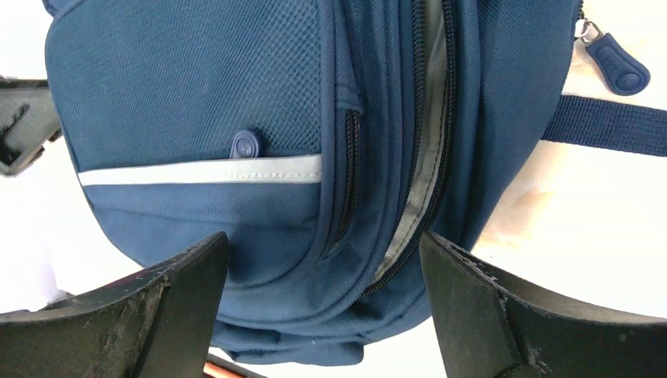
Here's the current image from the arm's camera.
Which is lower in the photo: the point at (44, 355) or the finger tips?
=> The point at (44, 355).
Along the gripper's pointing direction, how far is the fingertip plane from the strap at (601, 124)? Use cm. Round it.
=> 5
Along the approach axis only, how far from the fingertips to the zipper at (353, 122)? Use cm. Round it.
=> 2
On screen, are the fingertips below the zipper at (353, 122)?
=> Yes.
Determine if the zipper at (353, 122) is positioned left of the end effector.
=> No.
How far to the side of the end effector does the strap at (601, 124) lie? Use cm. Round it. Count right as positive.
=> 13
